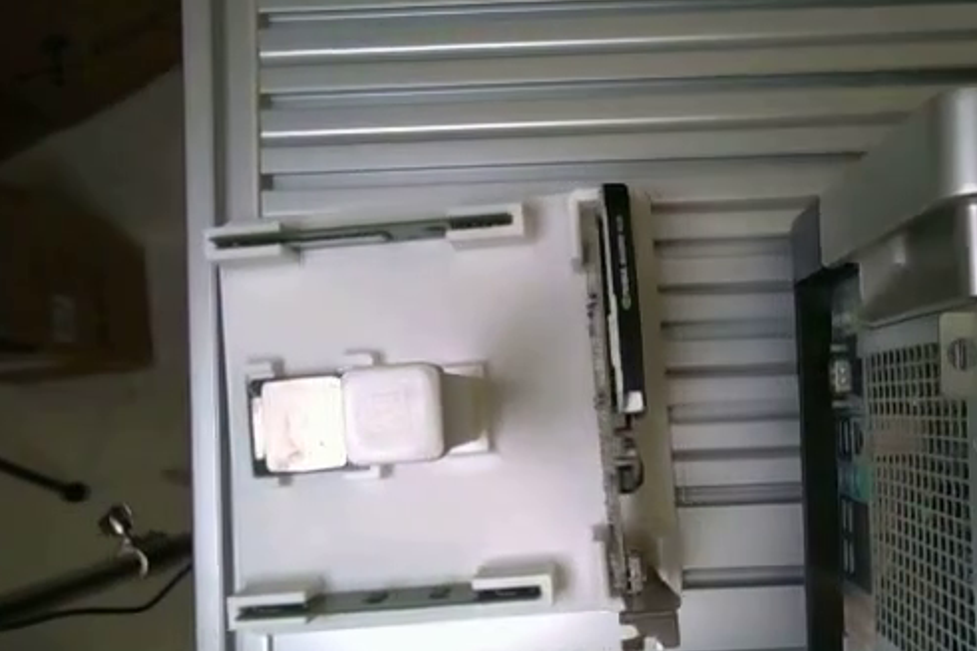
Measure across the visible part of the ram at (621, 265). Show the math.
True size ~ 9.1 cm
Endpoints: (617, 183), (629, 416)
Size in the image = sqrt((629 - 617)**2 + (416 - 183)**2) = 233 px
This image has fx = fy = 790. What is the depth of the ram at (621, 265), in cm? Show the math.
Distance from the camera = focal length * true size / size in the image = 790 * 9.1 / 233 = 30.9 cm
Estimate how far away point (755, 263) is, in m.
0.378
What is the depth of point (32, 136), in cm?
125.8
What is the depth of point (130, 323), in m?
1.204
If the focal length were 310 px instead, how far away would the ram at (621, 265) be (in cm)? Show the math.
Distance from the camera = focal length * true size / size in the image = 310 * 9.1 / 233 = 12.1 cm
